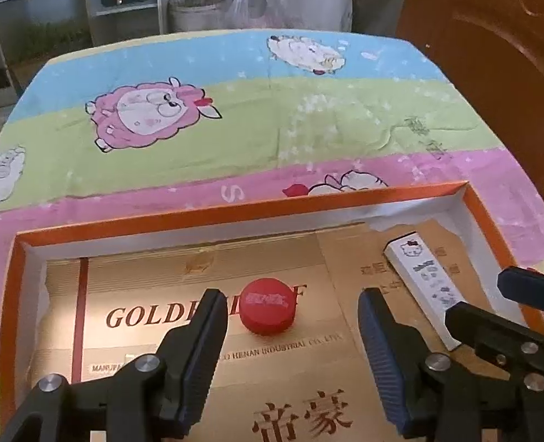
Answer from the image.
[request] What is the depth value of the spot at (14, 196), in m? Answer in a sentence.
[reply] Measured from the camera, the spot at (14, 196) is 0.219 metres away.
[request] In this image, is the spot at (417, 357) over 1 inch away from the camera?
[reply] yes
